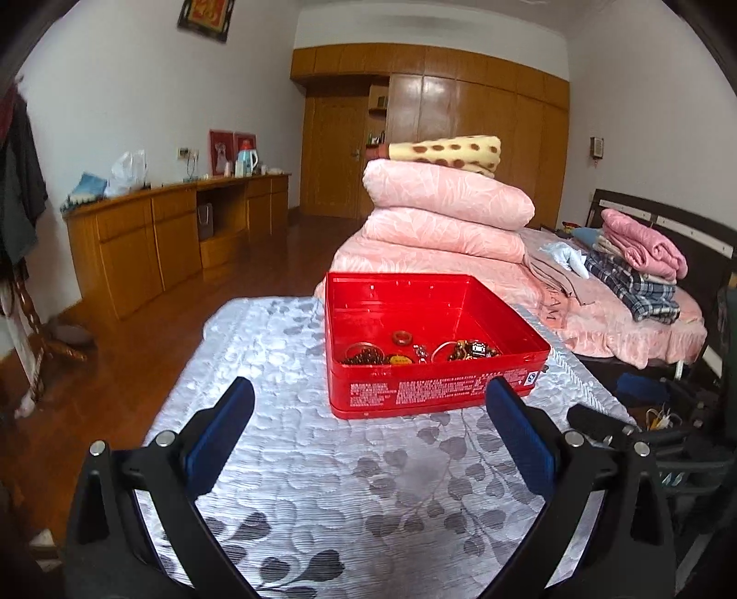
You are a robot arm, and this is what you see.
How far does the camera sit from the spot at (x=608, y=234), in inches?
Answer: 37.9 in
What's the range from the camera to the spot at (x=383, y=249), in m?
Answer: 0.988 m
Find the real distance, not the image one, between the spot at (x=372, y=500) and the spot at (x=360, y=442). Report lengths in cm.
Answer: 6.3 cm
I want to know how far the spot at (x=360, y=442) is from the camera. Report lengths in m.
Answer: 0.240 m
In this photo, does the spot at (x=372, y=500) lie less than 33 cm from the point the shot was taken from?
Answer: Yes
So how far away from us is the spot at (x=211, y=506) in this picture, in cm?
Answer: 15.2 cm
